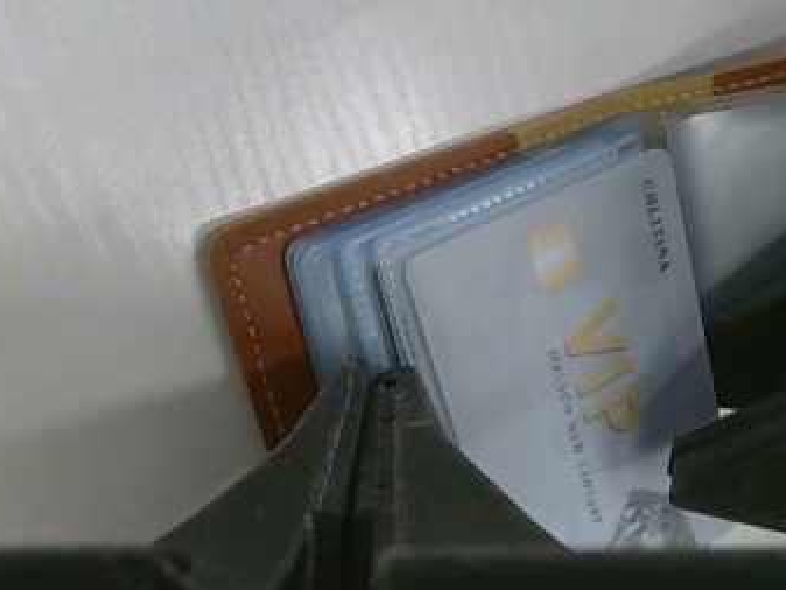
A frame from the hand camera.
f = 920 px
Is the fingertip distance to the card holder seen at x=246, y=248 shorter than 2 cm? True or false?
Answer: false
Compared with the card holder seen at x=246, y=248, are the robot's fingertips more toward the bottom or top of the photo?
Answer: bottom
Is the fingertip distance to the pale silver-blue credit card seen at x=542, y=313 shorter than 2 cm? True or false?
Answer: false
